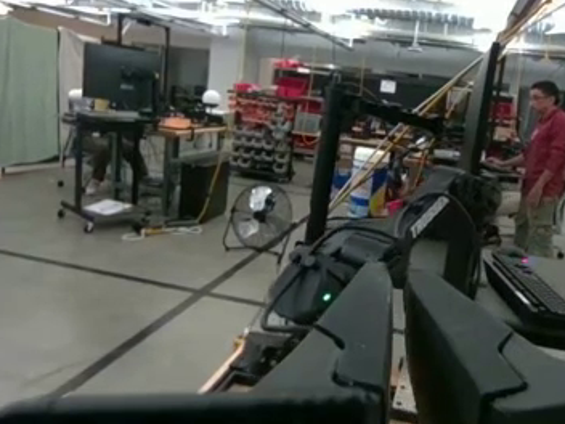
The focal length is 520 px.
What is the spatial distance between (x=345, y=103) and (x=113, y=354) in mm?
1690

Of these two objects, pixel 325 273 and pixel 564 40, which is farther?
pixel 564 40

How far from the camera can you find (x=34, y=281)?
293.1 centimetres

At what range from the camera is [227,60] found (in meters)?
5.117

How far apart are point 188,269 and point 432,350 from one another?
319.3cm

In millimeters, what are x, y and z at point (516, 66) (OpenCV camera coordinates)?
(2118, -1322, 4437)

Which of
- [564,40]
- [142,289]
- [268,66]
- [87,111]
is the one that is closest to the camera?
[142,289]

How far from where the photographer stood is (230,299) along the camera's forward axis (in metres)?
2.882

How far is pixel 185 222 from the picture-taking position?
4.018 meters

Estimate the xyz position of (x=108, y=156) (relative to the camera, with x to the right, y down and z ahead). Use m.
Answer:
(-1.232, -0.402, 3.933)

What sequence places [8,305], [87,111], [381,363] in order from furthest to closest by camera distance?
[87,111], [8,305], [381,363]

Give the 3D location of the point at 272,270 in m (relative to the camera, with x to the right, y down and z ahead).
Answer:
(-0.056, 0.384, 3.484)

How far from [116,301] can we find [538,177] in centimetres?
269.6

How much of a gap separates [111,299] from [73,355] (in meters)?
0.523

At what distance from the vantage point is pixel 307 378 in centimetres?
6.3

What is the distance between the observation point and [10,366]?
2213 millimetres

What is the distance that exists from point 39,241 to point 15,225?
1.236 ft

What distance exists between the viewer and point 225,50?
5.089 meters

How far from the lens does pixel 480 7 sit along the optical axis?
4.268 meters

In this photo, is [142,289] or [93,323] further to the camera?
[142,289]

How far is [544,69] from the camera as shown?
4360mm

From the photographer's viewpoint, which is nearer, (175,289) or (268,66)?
(175,289)

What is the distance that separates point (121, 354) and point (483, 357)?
2453mm
